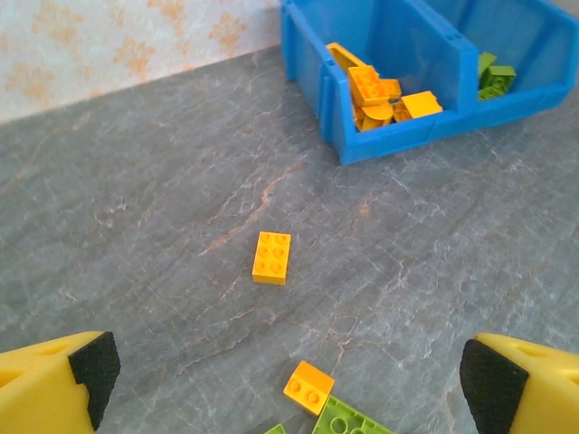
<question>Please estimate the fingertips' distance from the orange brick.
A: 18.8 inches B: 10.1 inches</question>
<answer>B</answer>
